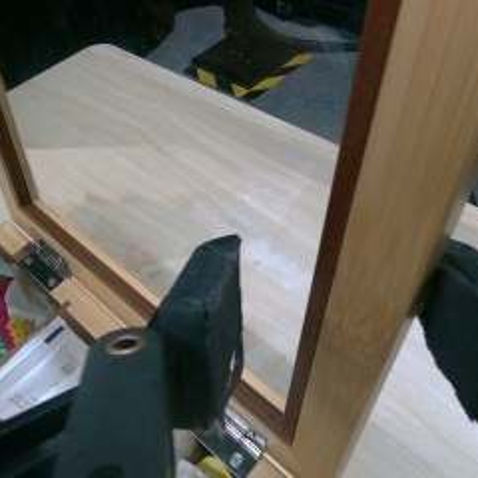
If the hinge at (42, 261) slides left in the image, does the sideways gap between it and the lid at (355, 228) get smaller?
No
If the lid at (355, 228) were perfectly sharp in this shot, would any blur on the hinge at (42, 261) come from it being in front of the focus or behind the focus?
Behind the focus
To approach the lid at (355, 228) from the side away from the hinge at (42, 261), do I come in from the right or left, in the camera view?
Right
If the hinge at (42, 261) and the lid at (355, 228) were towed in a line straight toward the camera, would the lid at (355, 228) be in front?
Yes
